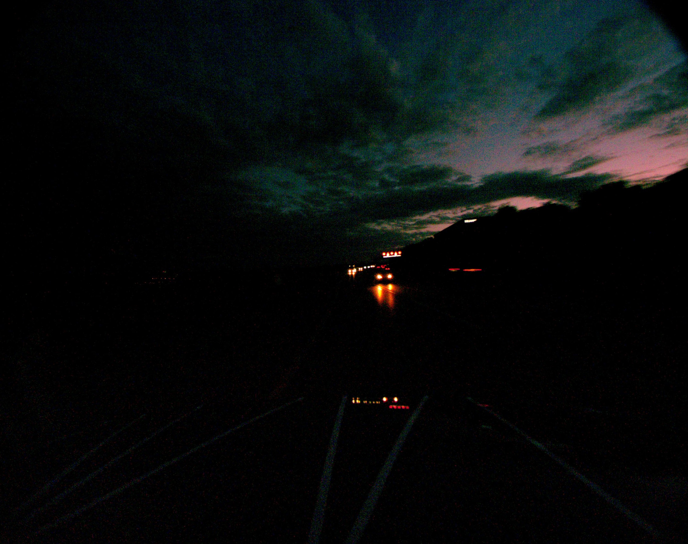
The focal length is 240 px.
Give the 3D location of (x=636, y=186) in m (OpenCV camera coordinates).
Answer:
(38.60, -11.64, 31.98)

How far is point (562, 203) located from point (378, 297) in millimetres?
51724

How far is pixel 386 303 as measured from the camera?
39.7 feet

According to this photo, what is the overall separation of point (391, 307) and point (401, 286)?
13.0m

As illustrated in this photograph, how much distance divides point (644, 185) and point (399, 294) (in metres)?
41.4

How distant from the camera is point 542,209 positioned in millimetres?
47894

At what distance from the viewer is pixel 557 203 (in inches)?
1843

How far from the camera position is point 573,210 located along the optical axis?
44439 millimetres

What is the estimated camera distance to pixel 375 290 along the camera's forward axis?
20.1 metres

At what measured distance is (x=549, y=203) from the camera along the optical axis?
47310 mm

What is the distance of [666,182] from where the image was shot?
2765 cm

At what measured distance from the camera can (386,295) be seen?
52.1ft

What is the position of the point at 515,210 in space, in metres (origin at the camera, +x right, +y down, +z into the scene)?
(39.63, -14.95, 56.37)

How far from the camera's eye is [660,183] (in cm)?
3169

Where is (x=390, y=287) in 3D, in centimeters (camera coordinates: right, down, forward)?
(428, 116, 2290)
